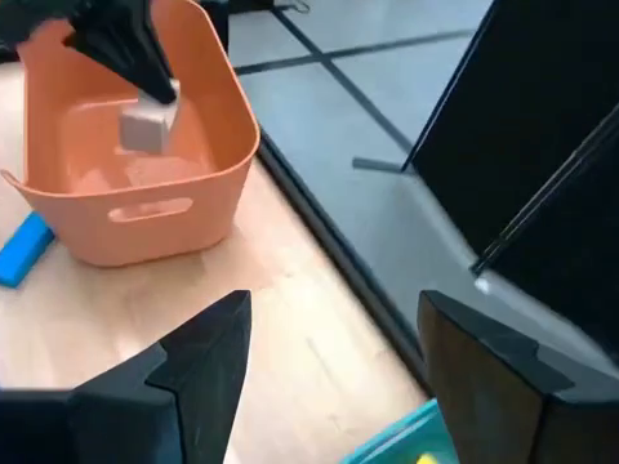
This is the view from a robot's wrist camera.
> Which is at less depth: the spot at pixel <413, 277> or the spot at pixel <597, 192>?
the spot at pixel <597, 192>
> From where this photo was taken, how far away is the spot at pixel <26, 135>?
323 mm
> Is the camera more than 500 mm away from the spot at pixel <516, 142>? Reply YES or NO.
YES
> how far away is the spot at pixel <597, 192> from the spot at pixel <516, 142>
275 mm
